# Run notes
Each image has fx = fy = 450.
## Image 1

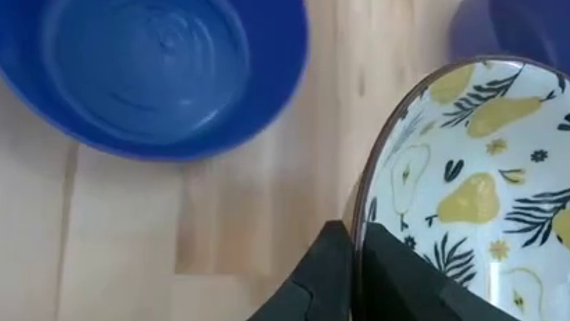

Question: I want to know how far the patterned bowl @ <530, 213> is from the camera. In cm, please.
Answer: about 14.8 centimeters

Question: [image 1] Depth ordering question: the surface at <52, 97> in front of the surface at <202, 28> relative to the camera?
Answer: yes

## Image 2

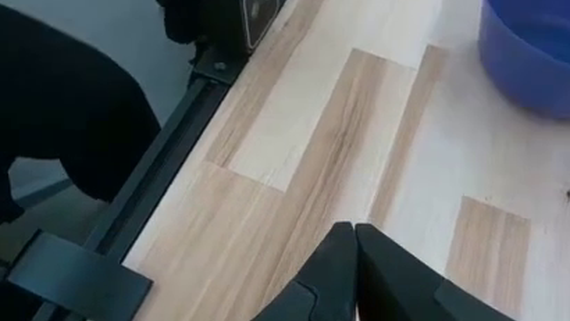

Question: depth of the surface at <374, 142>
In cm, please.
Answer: about 24.4 centimeters

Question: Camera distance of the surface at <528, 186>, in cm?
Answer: about 23.5 centimeters

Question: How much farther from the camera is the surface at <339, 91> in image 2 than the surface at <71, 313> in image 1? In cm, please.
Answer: 8.8 centimeters

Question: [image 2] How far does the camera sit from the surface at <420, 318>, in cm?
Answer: about 6.2 centimeters

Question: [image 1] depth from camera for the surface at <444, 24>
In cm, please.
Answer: about 28.1 centimeters

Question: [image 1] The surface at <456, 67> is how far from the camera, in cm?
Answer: about 12.0 centimeters

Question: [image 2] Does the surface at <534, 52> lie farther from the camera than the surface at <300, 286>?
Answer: yes

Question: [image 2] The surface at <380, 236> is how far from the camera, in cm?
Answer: about 9.7 centimeters

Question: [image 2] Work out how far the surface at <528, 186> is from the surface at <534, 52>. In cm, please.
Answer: about 7.1 centimeters

